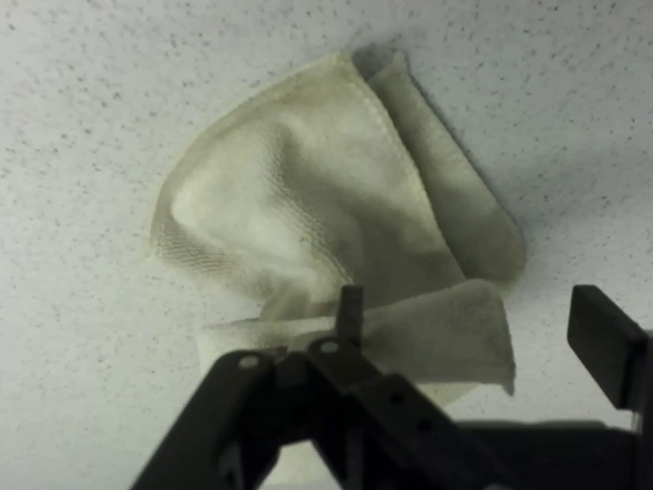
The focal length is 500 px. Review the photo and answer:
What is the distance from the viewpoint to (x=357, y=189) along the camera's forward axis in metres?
0.21

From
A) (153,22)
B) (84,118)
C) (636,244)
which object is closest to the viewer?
(153,22)

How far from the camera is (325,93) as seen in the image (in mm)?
192

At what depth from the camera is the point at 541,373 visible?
13.01 inches

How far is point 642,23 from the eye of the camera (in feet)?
0.59

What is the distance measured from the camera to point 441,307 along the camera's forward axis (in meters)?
0.17

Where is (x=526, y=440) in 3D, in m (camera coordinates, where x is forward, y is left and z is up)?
(0.089, -0.037, -0.036)

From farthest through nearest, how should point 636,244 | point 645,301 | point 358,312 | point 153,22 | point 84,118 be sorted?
point 645,301
point 636,244
point 84,118
point 153,22
point 358,312

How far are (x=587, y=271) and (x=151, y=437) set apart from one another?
12.11 inches

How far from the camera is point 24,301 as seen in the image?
0.27 meters

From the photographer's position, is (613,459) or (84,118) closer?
(613,459)

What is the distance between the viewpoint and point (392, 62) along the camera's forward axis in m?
0.19

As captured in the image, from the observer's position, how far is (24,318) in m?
0.28

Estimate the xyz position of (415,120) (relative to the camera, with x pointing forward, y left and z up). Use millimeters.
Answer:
(203, -37, 51)

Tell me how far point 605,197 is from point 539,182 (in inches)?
1.49

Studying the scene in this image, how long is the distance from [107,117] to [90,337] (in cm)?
13.9

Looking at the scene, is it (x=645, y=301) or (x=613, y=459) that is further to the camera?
(x=645, y=301)

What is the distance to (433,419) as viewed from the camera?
0.09 metres

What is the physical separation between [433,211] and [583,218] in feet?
0.26

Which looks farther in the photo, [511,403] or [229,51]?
[511,403]

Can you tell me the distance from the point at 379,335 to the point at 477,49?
0.11m

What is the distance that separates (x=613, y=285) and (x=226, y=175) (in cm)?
22.2

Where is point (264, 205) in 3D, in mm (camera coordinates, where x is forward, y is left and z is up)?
(208, 25, 16)
